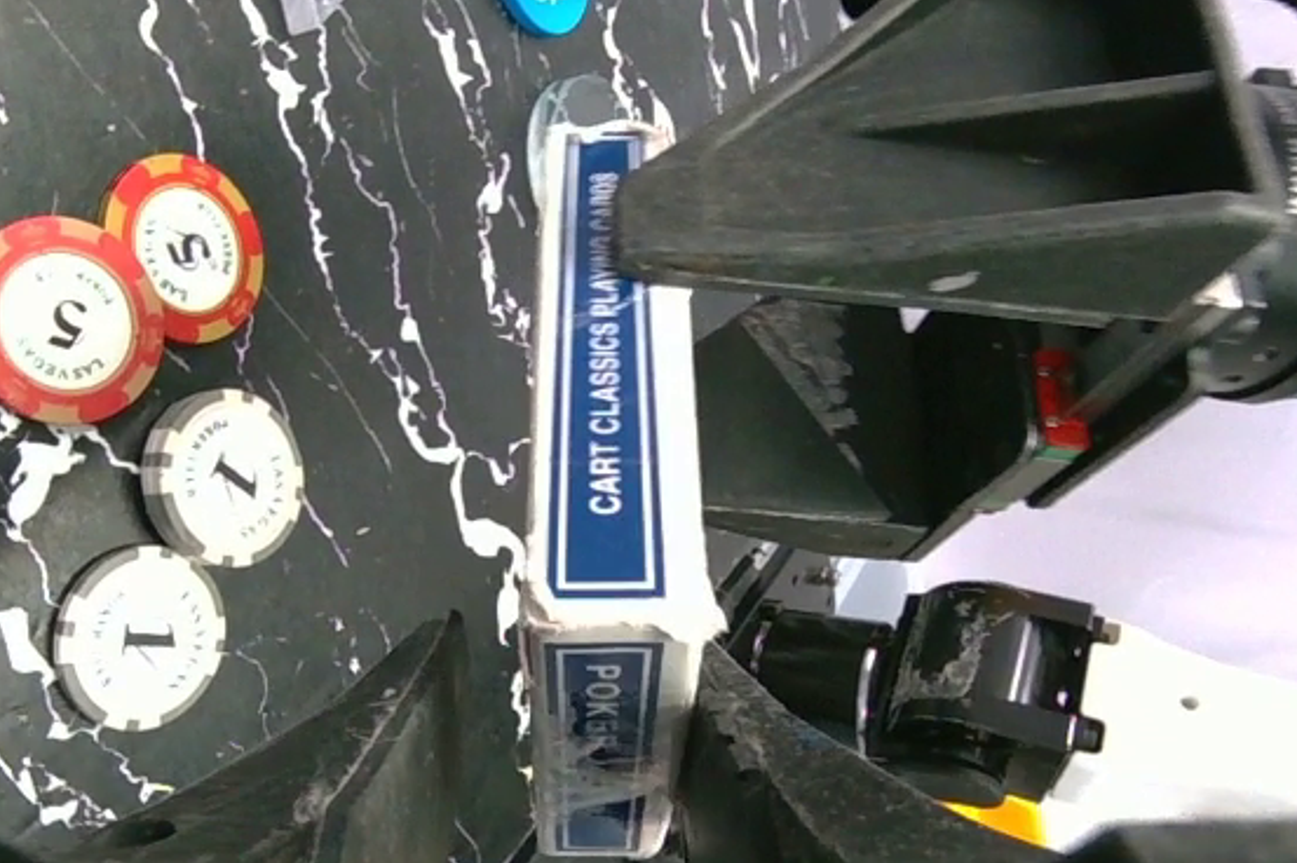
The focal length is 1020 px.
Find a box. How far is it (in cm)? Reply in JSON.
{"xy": [620, 613], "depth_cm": 10.3}
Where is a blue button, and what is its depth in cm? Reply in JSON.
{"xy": [549, 10], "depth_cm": 31.6}
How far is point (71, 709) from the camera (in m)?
0.207
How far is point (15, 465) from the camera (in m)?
0.194
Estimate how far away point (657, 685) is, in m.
0.112
